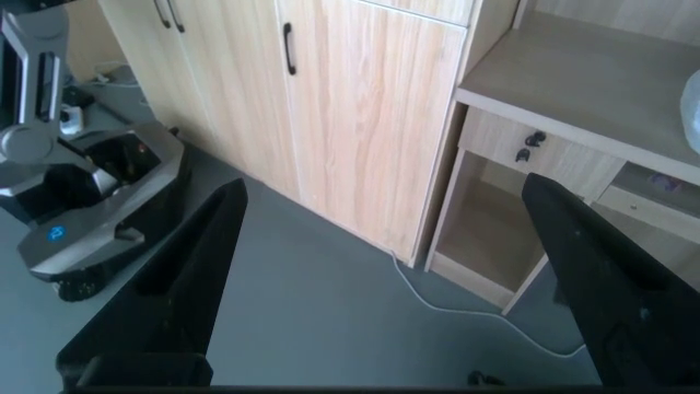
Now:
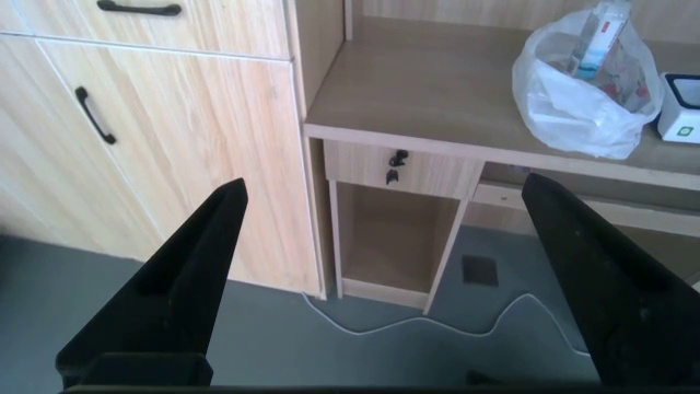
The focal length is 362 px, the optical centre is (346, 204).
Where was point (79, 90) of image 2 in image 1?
[286, 25]
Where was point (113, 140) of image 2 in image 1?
[293, 72]
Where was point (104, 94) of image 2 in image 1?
[303, 32]
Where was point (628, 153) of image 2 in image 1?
out of view
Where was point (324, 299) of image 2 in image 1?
[411, 267]
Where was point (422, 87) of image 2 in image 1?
[579, 82]
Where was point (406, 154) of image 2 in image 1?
[543, 137]
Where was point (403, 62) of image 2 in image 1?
[564, 57]
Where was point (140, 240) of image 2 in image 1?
[277, 165]
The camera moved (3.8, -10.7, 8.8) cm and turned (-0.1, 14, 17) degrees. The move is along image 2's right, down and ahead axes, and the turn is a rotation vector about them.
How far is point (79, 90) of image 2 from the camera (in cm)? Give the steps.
In image 1: (286, 25)
Lens distortion: small
With the camera's turn undone = (286, 25) rotated by (0.1, -14, -17) degrees = (134, 49)
Disparity in x = 134 - 79 = 55 px
Pixels from centre = 134 - 346 = -212 px
Depth = (focal length * move right - pixels from centre * move ahead) / disparity = (362 * 3.8 - (-212) * 8.8) / 55 = (1375.6 - (-1865.6)) / 55 = 3241.2 / 55 = 58.9 cm
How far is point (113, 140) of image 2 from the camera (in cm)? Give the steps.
In image 1: (293, 72)
Lens distortion: small
With the camera's turn undone = (293, 72) rotated by (0.1, -14, -17) degrees = (158, 97)
Disparity in x = 158 - 113 = 45 px
Pixels from centre = 158 - 346 = -188 px
Depth = (focal length * move right - pixels from centre * move ahead) / disparity = (362 * 3.8 - (-188) * 8.8) / 45 = (1375.6 - (-1654.4)) / 45 = 3030 / 45 = 67.3 cm
